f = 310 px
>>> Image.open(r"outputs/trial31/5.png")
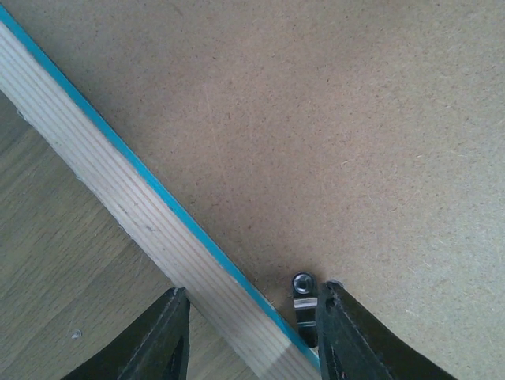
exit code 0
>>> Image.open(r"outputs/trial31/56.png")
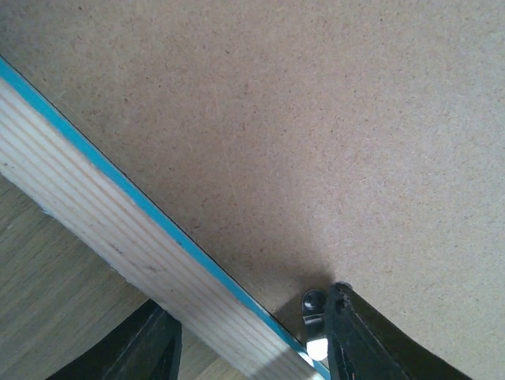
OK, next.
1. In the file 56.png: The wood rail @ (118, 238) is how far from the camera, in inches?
roughly 3.0 in
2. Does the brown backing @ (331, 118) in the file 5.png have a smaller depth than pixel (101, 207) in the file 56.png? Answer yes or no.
no
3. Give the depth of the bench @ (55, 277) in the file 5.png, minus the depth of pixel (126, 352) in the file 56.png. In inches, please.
2.1 in
